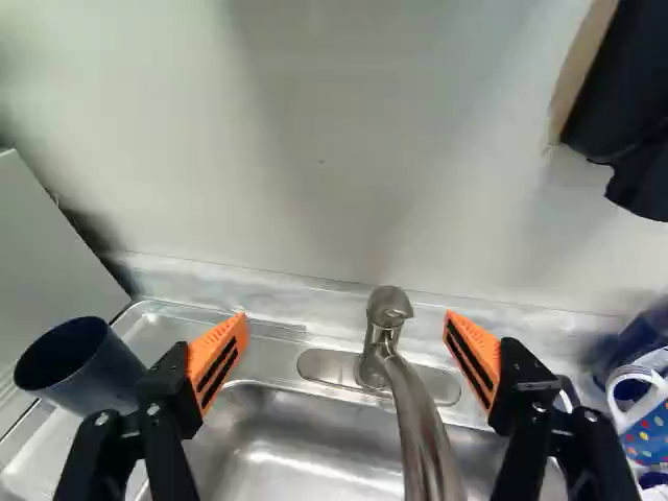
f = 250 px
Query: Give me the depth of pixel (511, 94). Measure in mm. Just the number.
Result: 231
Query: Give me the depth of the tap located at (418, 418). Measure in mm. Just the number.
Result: 184
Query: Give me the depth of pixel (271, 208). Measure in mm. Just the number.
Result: 365
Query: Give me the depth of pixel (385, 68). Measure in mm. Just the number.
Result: 236
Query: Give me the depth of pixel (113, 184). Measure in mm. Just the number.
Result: 389
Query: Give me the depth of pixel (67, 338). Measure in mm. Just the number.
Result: 284
